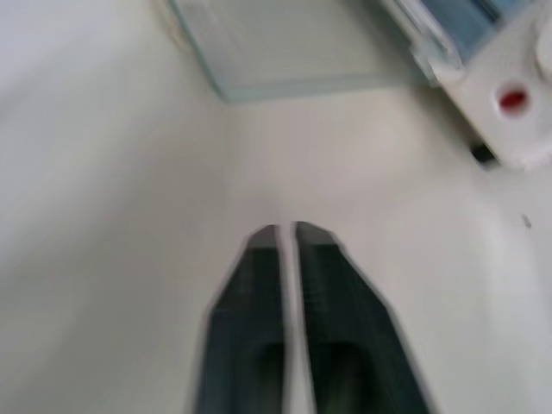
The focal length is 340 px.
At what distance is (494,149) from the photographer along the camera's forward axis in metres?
0.199

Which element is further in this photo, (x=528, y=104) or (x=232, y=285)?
(x=528, y=104)

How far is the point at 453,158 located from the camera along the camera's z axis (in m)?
0.215

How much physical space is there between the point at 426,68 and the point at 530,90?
0.056 m

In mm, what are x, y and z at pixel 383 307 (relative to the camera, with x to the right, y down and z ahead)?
(22, 20, 66)

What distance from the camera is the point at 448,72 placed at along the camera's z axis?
0.657 ft

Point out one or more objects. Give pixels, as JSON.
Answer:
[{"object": "door", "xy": [293, 43]}]

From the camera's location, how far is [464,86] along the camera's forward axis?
0.198 meters

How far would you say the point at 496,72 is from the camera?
0.608 feet

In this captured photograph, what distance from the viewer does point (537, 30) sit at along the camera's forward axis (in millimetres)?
168

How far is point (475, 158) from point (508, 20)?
0.080m

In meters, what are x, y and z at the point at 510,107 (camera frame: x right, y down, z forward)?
(0.129, -0.054, 0.183)

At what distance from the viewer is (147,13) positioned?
177mm

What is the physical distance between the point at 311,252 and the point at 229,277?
0.019 metres

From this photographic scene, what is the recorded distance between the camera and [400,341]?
0.061m

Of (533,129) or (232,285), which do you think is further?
(533,129)
